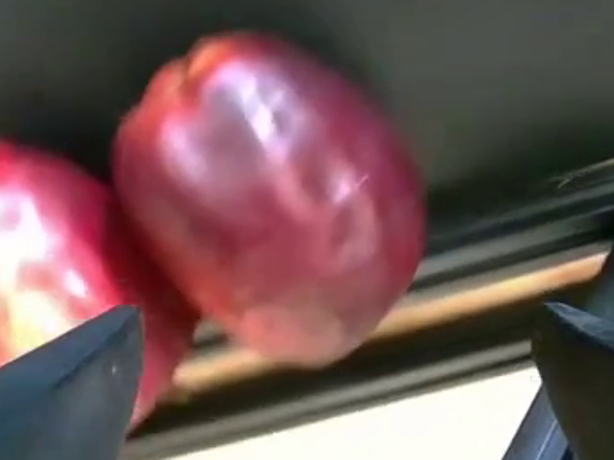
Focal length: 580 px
Is the distance from the camera to point (504, 6) smaller than the distance from the camera to point (122, 287)?
A: No
B: Yes
A: No
Checking: how far is point (340, 348) from point (16, 393)?
A: 47mm
B: 29mm
C: 76mm
C: 76mm
Which is the closer of the two, point (611, 93) or point (409, 182)?
A: point (409, 182)
B: point (611, 93)
A: point (409, 182)
distance point (122, 287) and point (504, 6)
A: 53mm
B: 115mm
B: 115mm
Does point (16, 393) lie farther from the camera than point (340, 348)?
A: No
B: Yes
A: No
